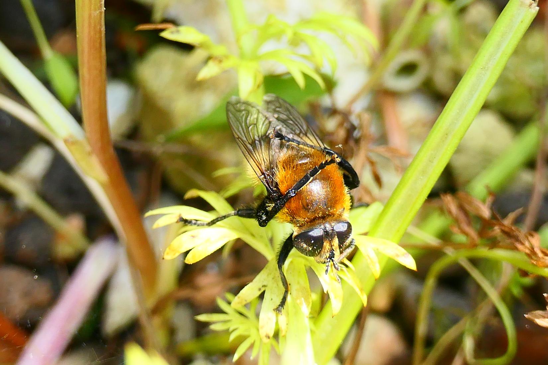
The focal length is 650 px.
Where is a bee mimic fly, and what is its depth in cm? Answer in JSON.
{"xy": [294, 181], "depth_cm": 4.4}
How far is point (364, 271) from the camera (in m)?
0.04
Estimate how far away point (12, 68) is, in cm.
4.6
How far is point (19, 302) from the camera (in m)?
0.06
